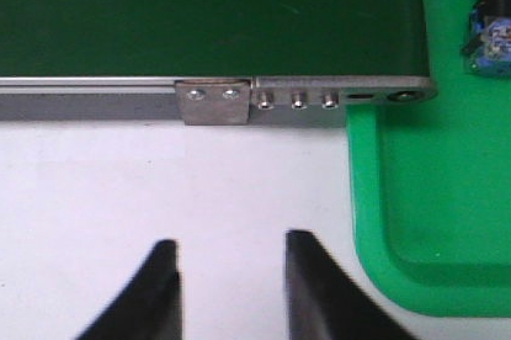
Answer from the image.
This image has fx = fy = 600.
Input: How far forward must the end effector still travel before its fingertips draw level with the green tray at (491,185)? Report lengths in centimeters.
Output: Still 18.5 cm.
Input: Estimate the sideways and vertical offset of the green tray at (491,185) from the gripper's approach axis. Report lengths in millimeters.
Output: You'd move 131 mm to the right and 73 mm down.
